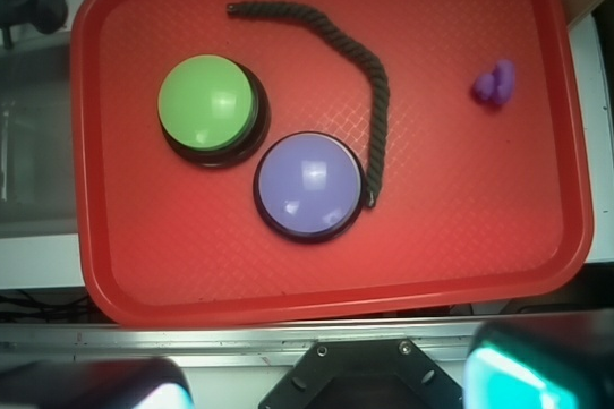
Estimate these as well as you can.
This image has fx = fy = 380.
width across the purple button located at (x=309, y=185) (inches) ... 3.1
